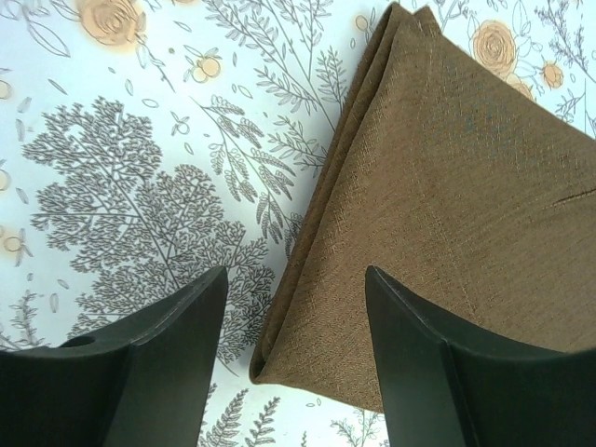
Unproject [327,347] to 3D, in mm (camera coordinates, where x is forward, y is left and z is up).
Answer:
(195, -15, -64)

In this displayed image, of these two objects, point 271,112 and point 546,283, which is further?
point 546,283

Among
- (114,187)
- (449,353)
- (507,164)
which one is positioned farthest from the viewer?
(507,164)

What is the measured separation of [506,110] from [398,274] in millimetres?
130

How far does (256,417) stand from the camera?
20.6cm

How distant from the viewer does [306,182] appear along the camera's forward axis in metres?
0.212

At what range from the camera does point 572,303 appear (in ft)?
0.906

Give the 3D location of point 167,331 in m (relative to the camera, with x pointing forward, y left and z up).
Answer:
(0.084, 0.030, -0.024)

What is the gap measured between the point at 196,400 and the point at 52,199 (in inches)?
5.03

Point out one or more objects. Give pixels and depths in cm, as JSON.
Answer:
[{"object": "napkin", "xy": [448, 215], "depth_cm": 23.8}]

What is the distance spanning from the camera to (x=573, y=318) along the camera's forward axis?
0.277 metres

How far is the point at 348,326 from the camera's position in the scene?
0.668 ft

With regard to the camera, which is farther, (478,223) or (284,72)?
(478,223)

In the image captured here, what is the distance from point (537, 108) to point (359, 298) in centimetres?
17.8

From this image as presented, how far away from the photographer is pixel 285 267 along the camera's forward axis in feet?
0.632

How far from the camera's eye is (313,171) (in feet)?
0.701

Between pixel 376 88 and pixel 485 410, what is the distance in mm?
174

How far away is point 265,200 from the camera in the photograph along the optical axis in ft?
0.674
